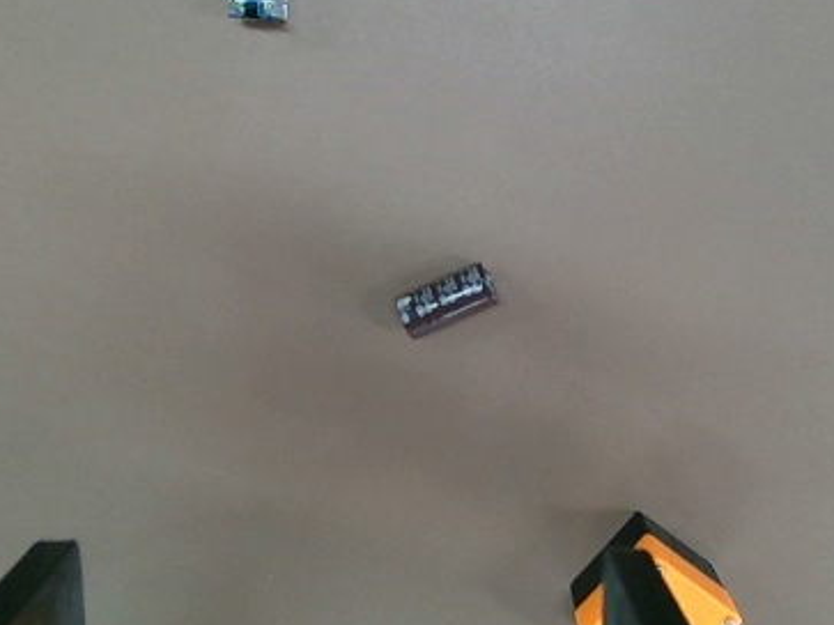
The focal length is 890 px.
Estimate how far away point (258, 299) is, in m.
0.600
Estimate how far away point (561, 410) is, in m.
0.605
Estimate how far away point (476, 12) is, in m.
0.558
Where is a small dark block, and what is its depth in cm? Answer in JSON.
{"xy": [433, 306], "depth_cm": 56.7}
